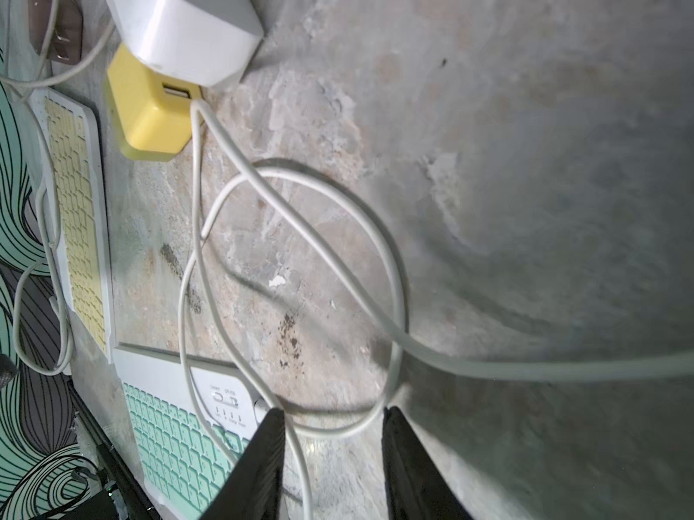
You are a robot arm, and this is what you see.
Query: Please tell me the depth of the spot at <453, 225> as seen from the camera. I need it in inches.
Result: 3.3 in
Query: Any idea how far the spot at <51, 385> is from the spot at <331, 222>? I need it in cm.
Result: 73.7 cm
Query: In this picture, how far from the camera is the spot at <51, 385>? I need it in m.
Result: 0.523 m
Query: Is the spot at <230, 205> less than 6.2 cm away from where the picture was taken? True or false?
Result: false
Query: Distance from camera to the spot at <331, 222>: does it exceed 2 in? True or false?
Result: true
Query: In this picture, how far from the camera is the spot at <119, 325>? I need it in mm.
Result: 274 mm
